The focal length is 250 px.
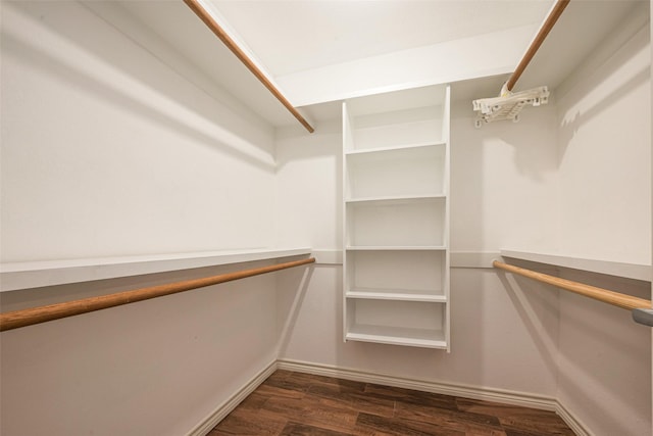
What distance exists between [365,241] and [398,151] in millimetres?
646

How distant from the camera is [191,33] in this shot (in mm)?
1037

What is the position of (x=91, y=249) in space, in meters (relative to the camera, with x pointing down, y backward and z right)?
(0.11, -0.84, -0.80)

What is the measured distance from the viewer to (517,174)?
1.53 m

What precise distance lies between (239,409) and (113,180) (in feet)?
4.58

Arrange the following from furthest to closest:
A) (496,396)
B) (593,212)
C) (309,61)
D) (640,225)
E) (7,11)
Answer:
1. (309,61)
2. (496,396)
3. (593,212)
4. (640,225)
5. (7,11)

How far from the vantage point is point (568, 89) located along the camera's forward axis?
53.9 inches

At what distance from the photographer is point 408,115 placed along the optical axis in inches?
67.7

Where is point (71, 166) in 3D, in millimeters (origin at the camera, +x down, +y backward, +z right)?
(-166, -802, -829)

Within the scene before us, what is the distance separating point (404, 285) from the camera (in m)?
1.67

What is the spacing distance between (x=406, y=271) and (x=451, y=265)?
28 centimetres

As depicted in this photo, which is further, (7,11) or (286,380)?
(286,380)

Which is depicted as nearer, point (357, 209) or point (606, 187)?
point (606, 187)

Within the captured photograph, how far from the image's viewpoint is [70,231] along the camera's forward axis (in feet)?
2.59

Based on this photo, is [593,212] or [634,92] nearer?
[634,92]

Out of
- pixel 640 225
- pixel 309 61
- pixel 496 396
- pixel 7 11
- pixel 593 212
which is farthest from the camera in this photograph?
pixel 309 61

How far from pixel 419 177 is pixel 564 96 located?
0.88m

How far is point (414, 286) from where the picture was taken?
165cm

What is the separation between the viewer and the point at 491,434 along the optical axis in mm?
1250

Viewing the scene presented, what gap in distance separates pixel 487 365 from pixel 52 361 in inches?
80.3

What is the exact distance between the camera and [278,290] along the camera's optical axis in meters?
1.96

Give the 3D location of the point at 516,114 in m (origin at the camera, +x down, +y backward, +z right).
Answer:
(-0.61, -1.46, 1.12)

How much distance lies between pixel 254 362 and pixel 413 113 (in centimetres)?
203
